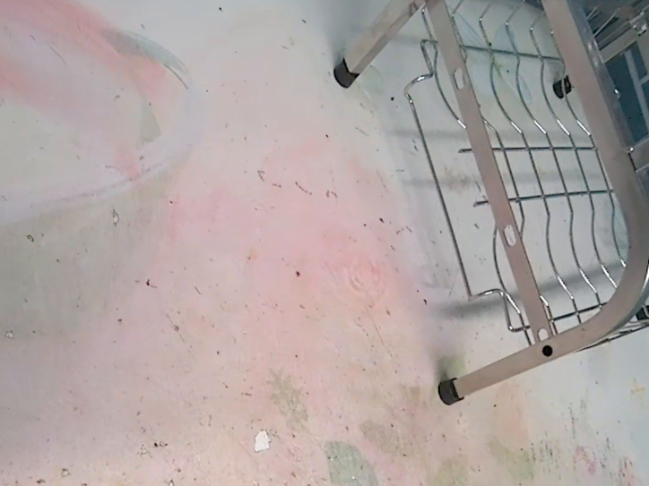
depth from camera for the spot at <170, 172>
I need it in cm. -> 34.5 centimeters.
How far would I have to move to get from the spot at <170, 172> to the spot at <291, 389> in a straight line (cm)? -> 13.3 centimeters.
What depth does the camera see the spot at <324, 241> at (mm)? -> 400 millimeters.
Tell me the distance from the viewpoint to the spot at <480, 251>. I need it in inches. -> 19.8 inches.
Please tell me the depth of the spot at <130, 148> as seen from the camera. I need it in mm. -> 335 millimeters.
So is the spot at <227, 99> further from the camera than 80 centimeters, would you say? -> No.
